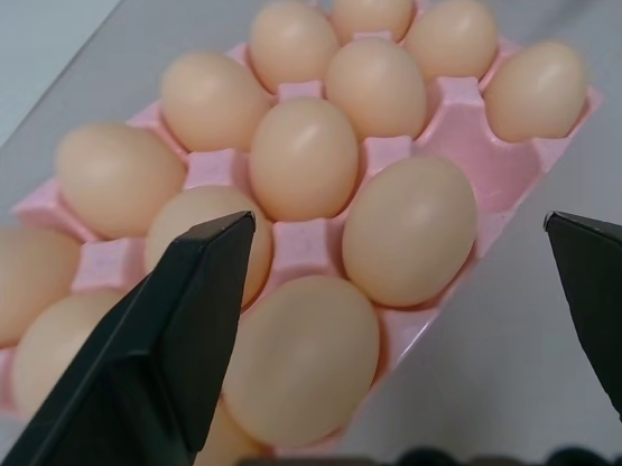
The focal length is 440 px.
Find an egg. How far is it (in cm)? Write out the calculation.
Location: (305, 357)
Edges: (280, 445), (327, 277)
Apparent size = sqrt((327 - 280)^2 + (445 - 277)^2) = 174 px
Physical size ≈ 4.5 cm
Distance = focal length * physical size / apparent size = 440 * 4.5 / 174 = 11.4 cm
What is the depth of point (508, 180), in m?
0.17
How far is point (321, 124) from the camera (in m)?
0.15
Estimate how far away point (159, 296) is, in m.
0.07
